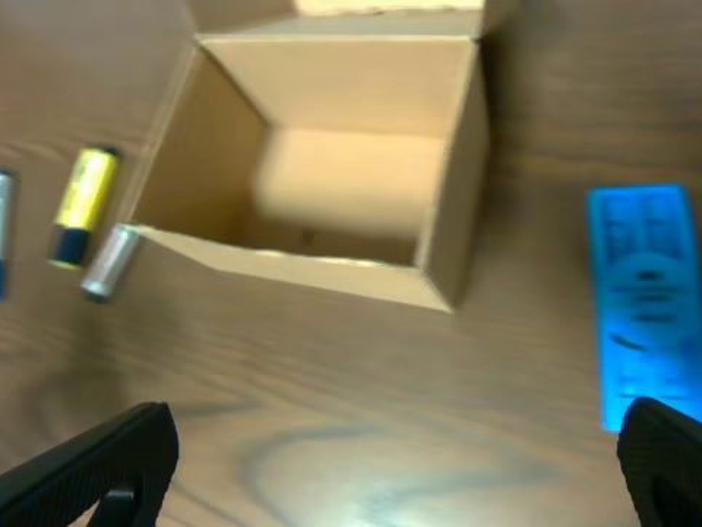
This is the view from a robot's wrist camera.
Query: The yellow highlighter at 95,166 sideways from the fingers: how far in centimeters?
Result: 27.3 left
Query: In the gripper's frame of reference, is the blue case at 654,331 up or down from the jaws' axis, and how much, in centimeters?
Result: 7.0 down
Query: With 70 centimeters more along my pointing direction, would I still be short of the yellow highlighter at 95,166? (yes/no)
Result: no
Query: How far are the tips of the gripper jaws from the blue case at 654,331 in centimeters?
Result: 21.6
